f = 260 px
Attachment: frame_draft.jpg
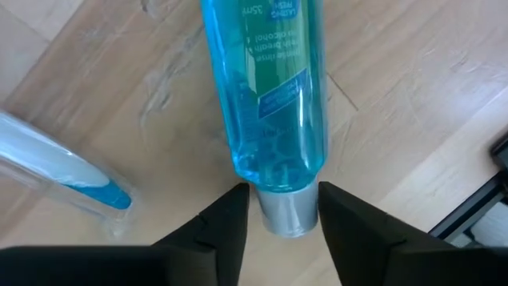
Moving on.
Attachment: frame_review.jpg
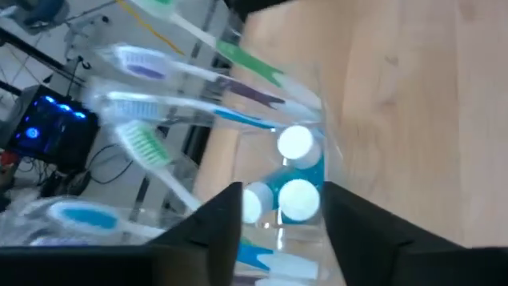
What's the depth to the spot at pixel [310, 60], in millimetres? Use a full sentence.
From where the picture was taken, the spot at pixel [310, 60] is about 304 mm away.
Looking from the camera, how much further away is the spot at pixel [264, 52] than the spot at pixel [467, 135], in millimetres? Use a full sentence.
Measured from the camera, the spot at pixel [264, 52] sits behind the spot at pixel [467, 135] by 145 mm.
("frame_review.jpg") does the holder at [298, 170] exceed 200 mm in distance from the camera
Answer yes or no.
No.
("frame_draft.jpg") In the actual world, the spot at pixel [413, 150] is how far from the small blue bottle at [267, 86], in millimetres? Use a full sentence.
A string stretched from the spot at pixel [413, 150] to the small blue bottle at [267, 86] would measure 70 mm.
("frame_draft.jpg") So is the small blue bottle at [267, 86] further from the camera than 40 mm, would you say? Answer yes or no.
Yes.
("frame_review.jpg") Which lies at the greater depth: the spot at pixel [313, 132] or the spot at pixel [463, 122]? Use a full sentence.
Between the spot at pixel [463, 122] and the spot at pixel [313, 132], the one that lies farther from the camera is the spot at pixel [463, 122].
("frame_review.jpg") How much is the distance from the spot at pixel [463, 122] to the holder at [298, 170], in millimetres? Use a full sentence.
As the crow flies, the spot at pixel [463, 122] to the holder at [298, 170] is 149 mm.
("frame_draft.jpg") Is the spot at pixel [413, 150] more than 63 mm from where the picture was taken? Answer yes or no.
Yes.
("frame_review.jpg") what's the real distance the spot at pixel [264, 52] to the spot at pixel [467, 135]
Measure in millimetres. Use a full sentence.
The Euclidean distance from the spot at pixel [264, 52] to the spot at pixel [467, 135] measures 240 mm.
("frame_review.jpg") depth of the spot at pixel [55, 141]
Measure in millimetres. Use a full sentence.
In camera coordinates, the spot at pixel [55, 141] has a depth of 1884 mm.
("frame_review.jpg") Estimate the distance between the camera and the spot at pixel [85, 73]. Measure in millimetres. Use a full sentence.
Along the camera's viewing axis, the spot at pixel [85, 73] is 2633 mm out.
